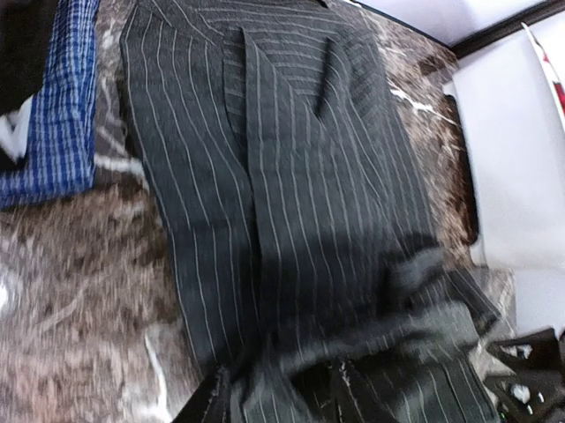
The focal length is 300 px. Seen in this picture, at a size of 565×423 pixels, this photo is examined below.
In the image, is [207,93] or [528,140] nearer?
[207,93]

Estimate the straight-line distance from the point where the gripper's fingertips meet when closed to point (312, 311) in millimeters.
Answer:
93

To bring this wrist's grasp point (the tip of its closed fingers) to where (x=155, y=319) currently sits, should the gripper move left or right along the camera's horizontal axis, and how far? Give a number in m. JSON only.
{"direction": "left", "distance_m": 0.069}

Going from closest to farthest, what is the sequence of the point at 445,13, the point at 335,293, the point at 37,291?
the point at 37,291, the point at 335,293, the point at 445,13

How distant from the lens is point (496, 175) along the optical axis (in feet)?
1.045

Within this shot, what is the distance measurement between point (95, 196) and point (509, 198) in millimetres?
421

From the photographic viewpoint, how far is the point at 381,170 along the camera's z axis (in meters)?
0.243

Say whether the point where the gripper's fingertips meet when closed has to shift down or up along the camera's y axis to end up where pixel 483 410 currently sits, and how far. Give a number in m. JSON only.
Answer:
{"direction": "down", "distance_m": 0.058}

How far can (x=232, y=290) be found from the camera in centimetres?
16.4

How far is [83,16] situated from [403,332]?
26.6 cm

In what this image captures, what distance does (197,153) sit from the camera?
6.46 inches

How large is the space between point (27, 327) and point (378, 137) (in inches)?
11.42

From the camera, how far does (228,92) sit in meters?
0.185

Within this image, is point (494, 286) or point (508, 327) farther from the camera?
point (508, 327)

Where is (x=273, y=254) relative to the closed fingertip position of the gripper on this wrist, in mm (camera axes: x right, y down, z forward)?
(-3, -30, 80)

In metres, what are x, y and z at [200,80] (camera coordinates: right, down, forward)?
(-0.047, -0.083, 0.175)

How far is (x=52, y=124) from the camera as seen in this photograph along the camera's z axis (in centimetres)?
11.9

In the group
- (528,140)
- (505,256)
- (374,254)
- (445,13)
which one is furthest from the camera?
(445,13)

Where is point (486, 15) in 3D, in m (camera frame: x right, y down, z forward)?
(0.408, -0.380, 0.395)

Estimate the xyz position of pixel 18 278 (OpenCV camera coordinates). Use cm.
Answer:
(-13.4, 3.5, 11.7)

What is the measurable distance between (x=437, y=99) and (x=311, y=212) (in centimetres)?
32.5

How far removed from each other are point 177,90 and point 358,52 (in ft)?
0.613

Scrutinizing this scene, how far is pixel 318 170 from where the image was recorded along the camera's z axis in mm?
209

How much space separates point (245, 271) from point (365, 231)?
0.320 feet

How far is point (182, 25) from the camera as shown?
17.1cm

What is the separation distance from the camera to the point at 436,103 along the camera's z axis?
1.221 ft
